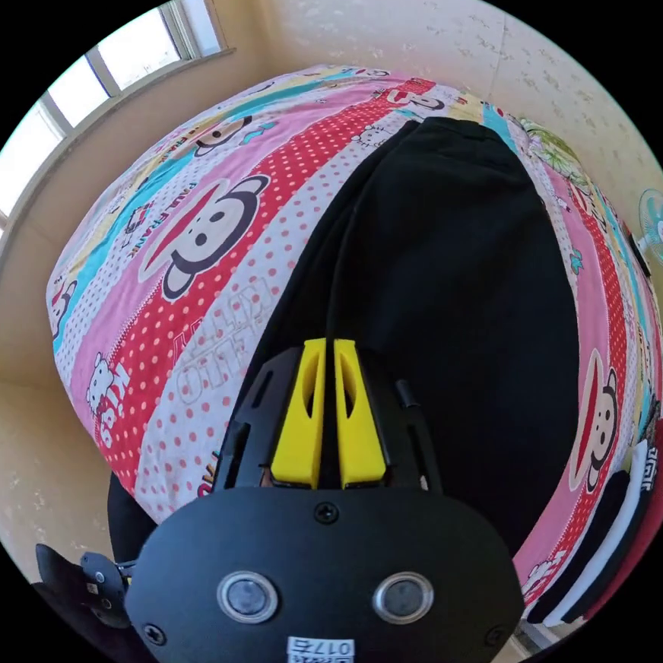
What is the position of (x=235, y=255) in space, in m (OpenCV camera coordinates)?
(-0.106, -0.086, 0.216)

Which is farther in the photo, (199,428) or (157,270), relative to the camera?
(157,270)

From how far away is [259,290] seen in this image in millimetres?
199

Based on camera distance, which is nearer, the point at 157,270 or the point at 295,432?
the point at 295,432

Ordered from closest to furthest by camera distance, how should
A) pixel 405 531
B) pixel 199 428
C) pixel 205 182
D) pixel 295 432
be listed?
pixel 405 531
pixel 295 432
pixel 199 428
pixel 205 182

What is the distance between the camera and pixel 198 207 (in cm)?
26.3

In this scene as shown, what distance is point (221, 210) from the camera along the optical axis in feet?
0.814

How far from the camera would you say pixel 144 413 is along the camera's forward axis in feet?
0.516

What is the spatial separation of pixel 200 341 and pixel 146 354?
3.07 inches

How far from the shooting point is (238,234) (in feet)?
0.744

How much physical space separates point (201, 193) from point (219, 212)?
9.5 cm

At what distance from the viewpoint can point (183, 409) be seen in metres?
0.161

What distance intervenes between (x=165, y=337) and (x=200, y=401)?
87mm

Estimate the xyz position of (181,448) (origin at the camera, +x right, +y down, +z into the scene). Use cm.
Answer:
(-14.0, 10.7, 14.8)

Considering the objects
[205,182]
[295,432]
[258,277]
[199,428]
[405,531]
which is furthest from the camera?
[205,182]

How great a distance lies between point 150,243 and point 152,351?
200 millimetres

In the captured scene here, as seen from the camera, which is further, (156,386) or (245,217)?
(245,217)

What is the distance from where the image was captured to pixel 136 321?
19.8cm

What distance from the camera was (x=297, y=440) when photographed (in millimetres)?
66

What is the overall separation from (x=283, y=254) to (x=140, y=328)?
19.5 centimetres

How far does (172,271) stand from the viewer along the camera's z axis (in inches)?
8.76

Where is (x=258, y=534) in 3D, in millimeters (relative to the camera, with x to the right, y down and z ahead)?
(-17, 48, 35)

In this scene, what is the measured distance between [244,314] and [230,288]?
0.121 ft
